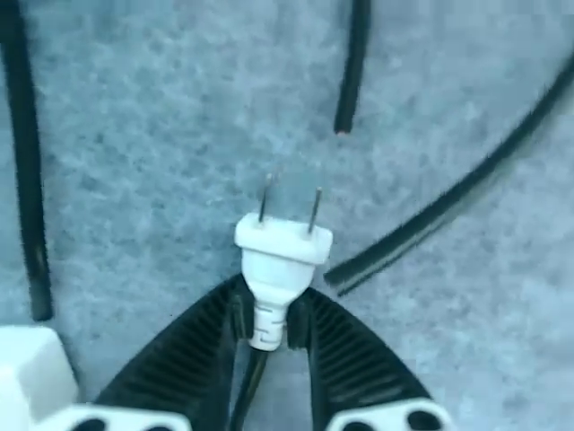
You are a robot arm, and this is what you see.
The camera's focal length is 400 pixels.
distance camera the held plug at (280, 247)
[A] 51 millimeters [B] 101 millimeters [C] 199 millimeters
B
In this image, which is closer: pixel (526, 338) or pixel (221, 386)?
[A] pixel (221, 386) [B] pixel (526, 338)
A
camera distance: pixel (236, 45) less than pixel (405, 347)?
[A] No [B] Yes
B
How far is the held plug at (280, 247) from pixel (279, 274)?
9 millimeters.
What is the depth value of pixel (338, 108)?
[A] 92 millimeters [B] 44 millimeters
A
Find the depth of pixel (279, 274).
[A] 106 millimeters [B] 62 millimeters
A
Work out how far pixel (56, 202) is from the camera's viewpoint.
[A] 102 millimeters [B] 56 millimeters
A
